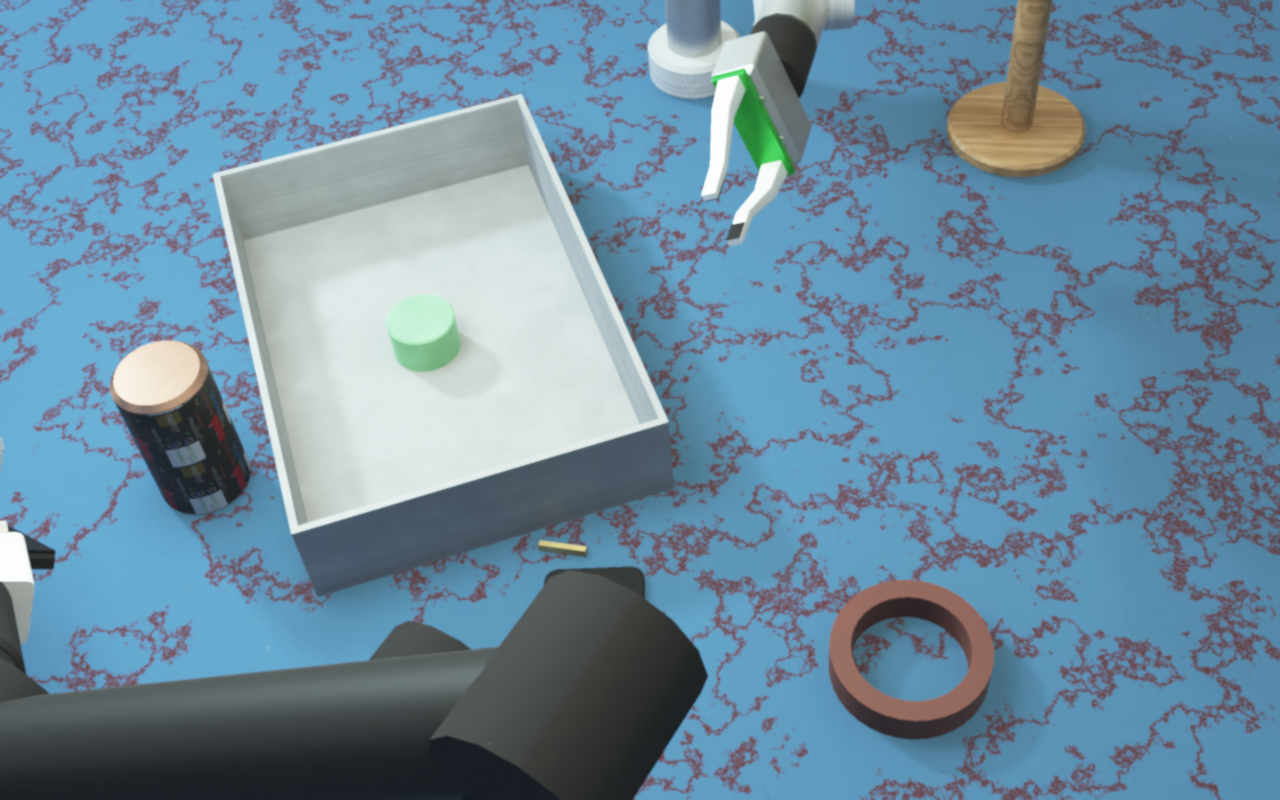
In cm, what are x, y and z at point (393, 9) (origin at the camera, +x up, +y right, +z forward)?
(38.2, -24.1, 149.2)

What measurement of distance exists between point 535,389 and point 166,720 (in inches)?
20.79

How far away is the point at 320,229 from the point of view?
1.29 meters

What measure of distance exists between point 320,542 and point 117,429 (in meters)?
0.25

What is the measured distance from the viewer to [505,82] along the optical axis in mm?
1406

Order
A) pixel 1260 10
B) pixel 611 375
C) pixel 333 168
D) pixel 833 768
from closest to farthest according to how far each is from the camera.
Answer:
pixel 833 768
pixel 611 375
pixel 333 168
pixel 1260 10

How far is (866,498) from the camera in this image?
3.526 feet

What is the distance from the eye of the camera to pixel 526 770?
0.56m

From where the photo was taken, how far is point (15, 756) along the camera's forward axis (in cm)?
69.7

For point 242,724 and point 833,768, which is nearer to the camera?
point 242,724

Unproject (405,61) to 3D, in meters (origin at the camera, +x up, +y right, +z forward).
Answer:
(0.318, -0.221, 1.437)

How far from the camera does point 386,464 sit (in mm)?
1120

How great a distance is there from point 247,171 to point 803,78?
1.544 ft

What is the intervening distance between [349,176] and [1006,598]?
636mm

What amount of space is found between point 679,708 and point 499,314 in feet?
2.11

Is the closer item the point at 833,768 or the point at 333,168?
the point at 833,768

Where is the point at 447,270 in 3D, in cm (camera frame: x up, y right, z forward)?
(10.6, -15.7, 124.7)

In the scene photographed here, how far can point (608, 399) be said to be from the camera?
3.760 feet

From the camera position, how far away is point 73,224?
131.9 centimetres

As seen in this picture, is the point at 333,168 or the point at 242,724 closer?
the point at 242,724

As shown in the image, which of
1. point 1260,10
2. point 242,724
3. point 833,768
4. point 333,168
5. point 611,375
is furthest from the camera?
point 1260,10

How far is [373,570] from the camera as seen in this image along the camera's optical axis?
105.0 centimetres

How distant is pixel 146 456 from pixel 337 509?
13.6cm
